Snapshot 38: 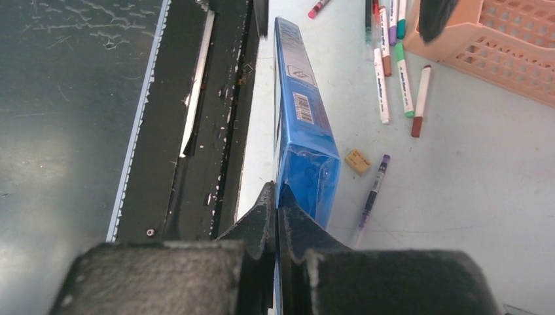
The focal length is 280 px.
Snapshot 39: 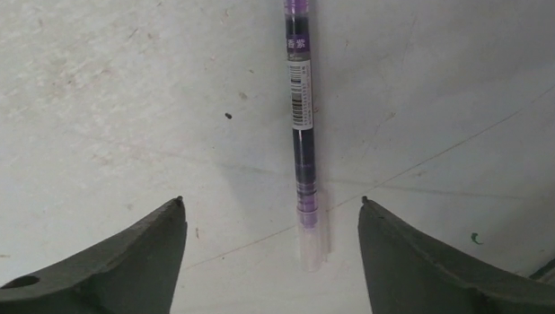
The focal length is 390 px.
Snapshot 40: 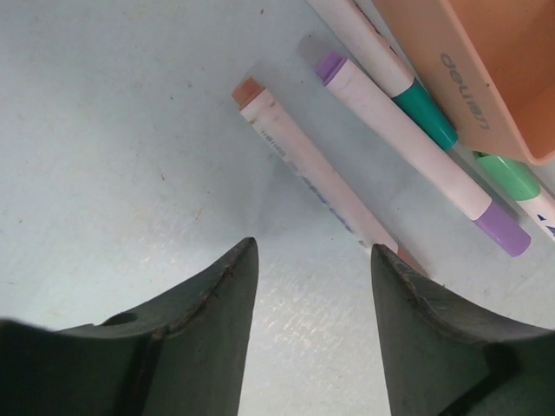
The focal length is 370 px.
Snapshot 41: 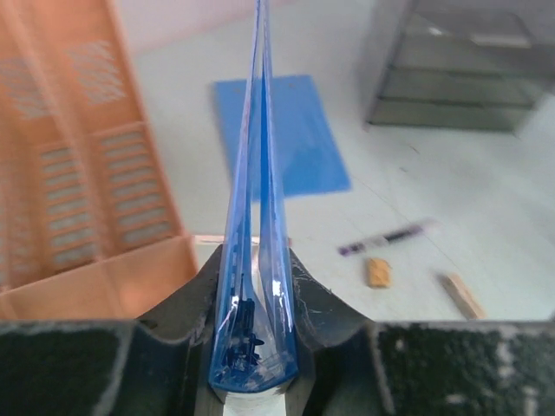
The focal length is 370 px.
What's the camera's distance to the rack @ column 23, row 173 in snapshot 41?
45.5 centimeters

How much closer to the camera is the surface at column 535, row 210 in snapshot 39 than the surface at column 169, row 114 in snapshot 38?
16.9 centimeters

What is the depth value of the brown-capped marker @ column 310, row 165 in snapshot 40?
14.6 centimeters

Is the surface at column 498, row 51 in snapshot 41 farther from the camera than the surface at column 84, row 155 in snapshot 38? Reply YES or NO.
YES

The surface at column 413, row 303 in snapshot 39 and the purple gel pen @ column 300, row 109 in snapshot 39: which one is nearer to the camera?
the surface at column 413, row 303 in snapshot 39

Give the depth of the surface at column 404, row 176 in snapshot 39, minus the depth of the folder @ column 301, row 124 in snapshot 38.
9.9 centimeters

